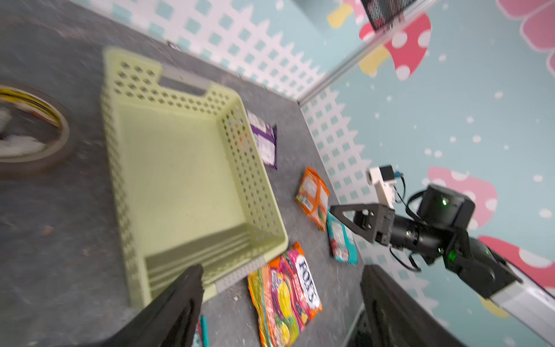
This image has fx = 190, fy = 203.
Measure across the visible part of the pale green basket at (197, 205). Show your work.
Actual size ≈ 29.8 cm
Edges: (179, 70), (212, 296)
Size in the image = √((212 − 179)² + (296 − 70)²) = 228 px
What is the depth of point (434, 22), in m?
0.624
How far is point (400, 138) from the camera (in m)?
0.689
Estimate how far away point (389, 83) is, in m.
0.709
